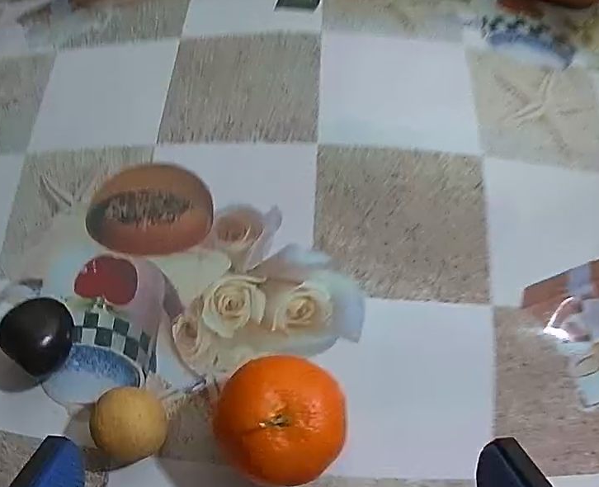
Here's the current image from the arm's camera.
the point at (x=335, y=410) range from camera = 138 mm
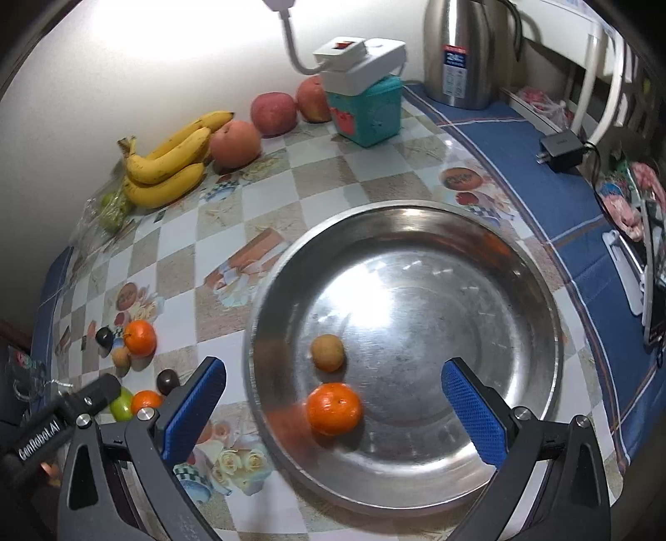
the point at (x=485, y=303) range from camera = 183 mm
